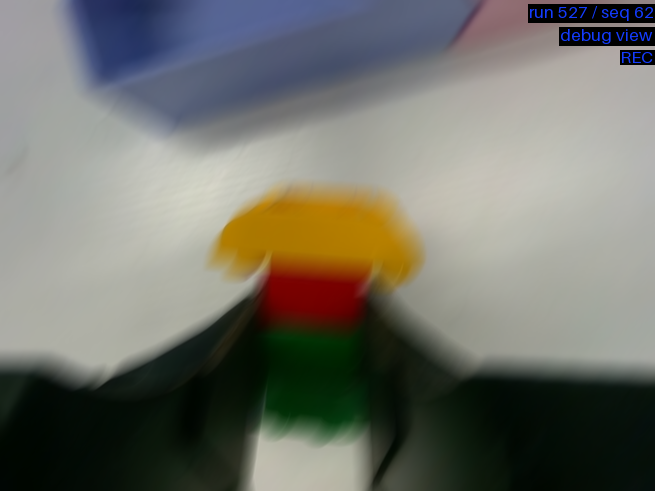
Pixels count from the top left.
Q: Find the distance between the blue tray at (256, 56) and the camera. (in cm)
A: Approx. 16.6 cm
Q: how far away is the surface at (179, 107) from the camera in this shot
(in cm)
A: Approx. 19.4 cm
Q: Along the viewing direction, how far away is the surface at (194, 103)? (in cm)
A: Approx. 19.6 cm
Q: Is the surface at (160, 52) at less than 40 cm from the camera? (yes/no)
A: Yes
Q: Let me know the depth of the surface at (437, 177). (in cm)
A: Approx. 22.2 cm
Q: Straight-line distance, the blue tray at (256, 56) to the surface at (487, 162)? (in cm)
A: Approx. 13.5 cm
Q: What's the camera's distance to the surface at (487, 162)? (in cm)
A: Approx. 22.1 cm
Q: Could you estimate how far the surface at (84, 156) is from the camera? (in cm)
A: Approx. 22.1 cm
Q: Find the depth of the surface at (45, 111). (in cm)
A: Approx. 22.0 cm
